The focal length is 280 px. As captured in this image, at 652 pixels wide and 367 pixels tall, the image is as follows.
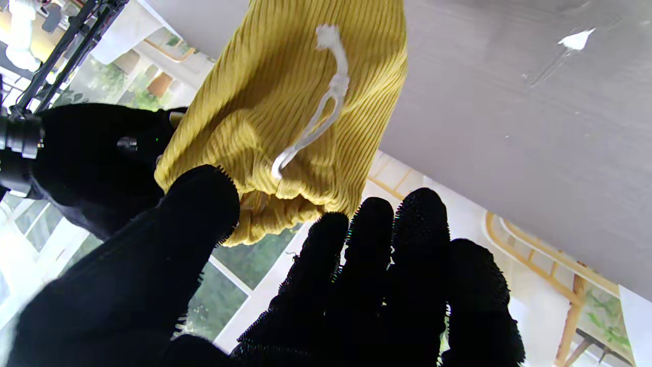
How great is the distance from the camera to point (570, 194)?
0.33 m

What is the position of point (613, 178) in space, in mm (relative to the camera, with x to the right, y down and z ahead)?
(266, -4, 262)

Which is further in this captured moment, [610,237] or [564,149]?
[610,237]

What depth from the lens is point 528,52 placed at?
0.693 ft

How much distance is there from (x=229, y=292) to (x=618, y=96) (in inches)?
24.02

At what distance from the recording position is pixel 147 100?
31.37 inches

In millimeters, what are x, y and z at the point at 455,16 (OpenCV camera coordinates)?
(100, -129, 224)

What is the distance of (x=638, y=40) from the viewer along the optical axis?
16.0cm

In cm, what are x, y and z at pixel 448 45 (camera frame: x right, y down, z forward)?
(10.7, -12.1, 25.3)

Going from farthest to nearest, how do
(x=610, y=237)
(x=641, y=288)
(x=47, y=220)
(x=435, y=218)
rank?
1. (x=47, y=220)
2. (x=641, y=288)
3. (x=610, y=237)
4. (x=435, y=218)

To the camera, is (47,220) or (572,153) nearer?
(572,153)

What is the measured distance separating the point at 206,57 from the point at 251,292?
668 mm

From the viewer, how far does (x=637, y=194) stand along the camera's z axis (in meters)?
0.26

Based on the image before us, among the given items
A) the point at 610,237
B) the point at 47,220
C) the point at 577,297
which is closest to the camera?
the point at 610,237

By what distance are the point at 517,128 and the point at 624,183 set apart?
102mm

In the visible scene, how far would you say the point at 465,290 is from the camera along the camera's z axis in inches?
3.80

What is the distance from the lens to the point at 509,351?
0.09m

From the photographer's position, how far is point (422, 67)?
0.30m

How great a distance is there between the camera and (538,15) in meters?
0.18

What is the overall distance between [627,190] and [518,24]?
0.653ft

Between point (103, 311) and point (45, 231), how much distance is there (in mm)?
974

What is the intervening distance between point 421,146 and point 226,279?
0.46m

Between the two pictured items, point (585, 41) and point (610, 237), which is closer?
point (585, 41)
